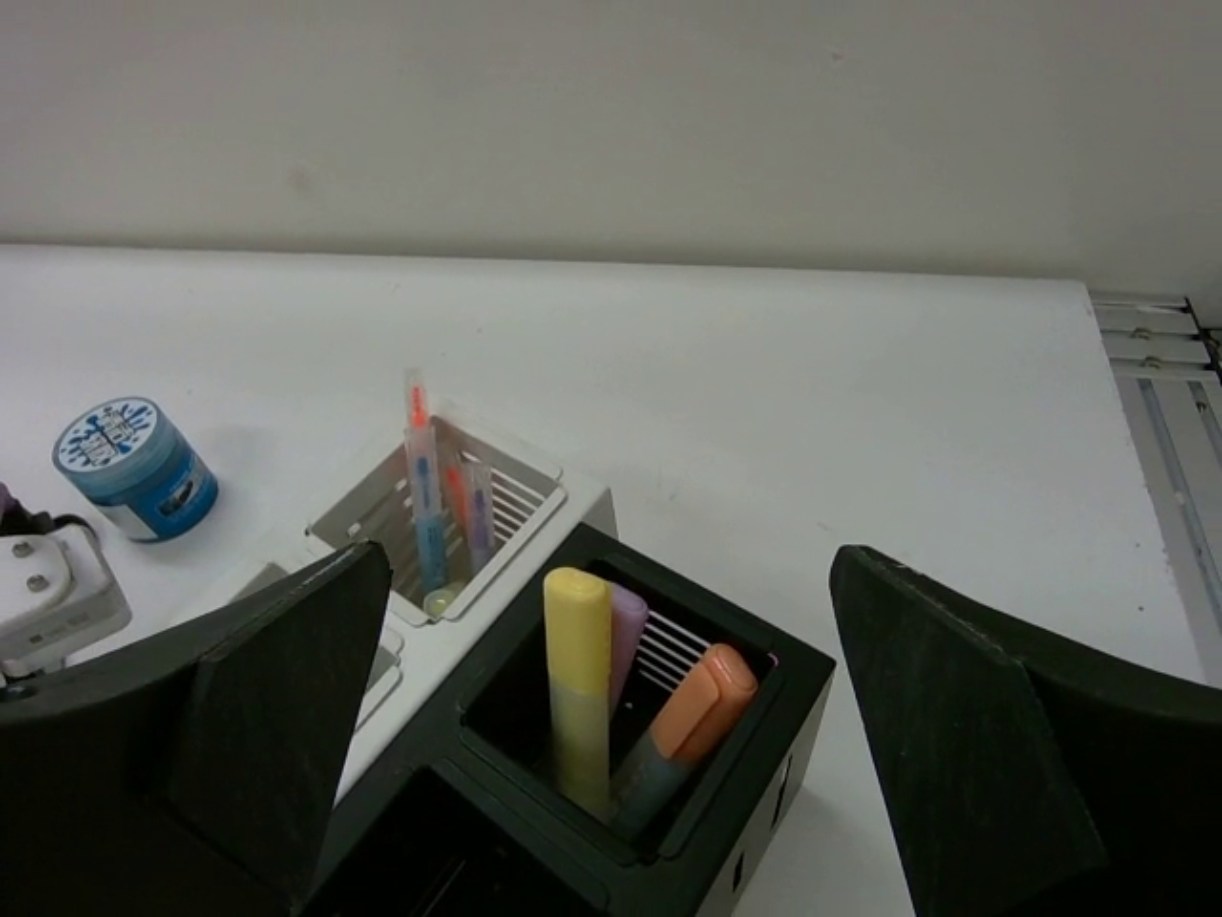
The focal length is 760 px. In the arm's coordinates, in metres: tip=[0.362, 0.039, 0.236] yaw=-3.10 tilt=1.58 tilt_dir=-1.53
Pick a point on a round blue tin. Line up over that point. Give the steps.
Round blue tin: at (121, 453)
Spot straight below the gripper: (653, 808)
Offset right in the picture ≈ -0.301 m
Offset up in the picture ≈ 0.204 m
Picture right, in the arm's axes = (cos(yaw), sin(yaw)) = (cos(-3.10), sin(-3.10)) = (-0.999, -0.042)
Picture up, in the arm's axes = (-sin(yaw), cos(yaw)) = (0.042, -0.999)
Move = offset right × picture right + offset up × picture up = -0.301 × (-0.999, -0.042) + 0.204 × (0.042, -0.999) = (0.309, -0.191) m
Goal = tip + move = (0.362, 0.039) + (0.309, -0.191) = (0.671, -0.152) m
Distance to move = √(0.309² + (-0.191)²) = 0.363 m
Lined up to begin with (within 0.02 m)? 0.363 ≥ 0.02, so no
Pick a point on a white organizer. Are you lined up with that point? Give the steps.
White organizer: at (541, 497)
Spot straight below the gripper: (653, 808)
Offset right in the picture ≈ -0.039 m
Offset up in the picture ≈ 0.107 m
Picture right, in the arm's axes = (cos(yaw), sin(yaw)) = (cos(-3.10), sin(-3.10)) = (-0.999, -0.042)
Picture up, in the arm's axes = (-sin(yaw), cos(yaw)) = (0.042, -0.999)
Move = offset right × picture right + offset up × picture up = -0.039 × (-0.999, -0.042) + 0.107 × (0.042, -0.999) = (0.043, -0.105) m
Goal = tip + move = (0.362, 0.039) + (0.043, -0.105) = (0.405, -0.066) m
Distance to move = √(0.043² + (-0.105)²) = 0.113 m
Lined up (within 0.02 m)? 0.113 ≥ 0.02, so no
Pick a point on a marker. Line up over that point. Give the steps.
Marker: at (575, 597)
Spot straight below the gripper: (653, 808)
Offset right in the picture ≈ -0.019 m
Offset up in the picture ≈ 0.045 m
Picture right, in the arm's axes = (cos(yaw), sin(yaw)) = (cos(-3.10), sin(-3.10)) = (-0.999, -0.042)
Picture up, in the arm's axes = (-sin(yaw), cos(yaw)) = (0.042, -0.999)
Move = offset right × picture right + offset up × picture up = -0.019 × (-0.999, -0.042) + 0.045 × (0.042, -0.999) = (0.021, -0.044) m
Goal = tip + move = (0.362, 0.039) + (0.021, -0.044) = (0.383, -0.005) m
Distance to move = √(0.021² + (-0.044)²) = 0.049 m
Lined up to begin with (within 0.02 m)? 0.049 ≥ 0.02, so no
